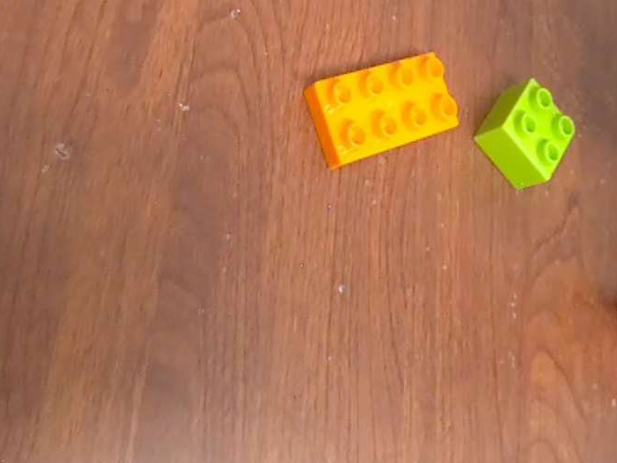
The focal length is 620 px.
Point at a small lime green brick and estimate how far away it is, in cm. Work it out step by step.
Location: (524, 133)
Edge pixels: (497, 99), (555, 168)
Size in pixels = √((555 − 497)² + (168 − 99)²) = 90 px
Actual size ≈ 3.8 cm
Depth = focal length × actual size / size in pixels = 620 × 3.8 / 90 = 26.2 cm
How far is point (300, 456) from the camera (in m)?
0.222
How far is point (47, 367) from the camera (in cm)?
19.4
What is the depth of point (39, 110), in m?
0.206
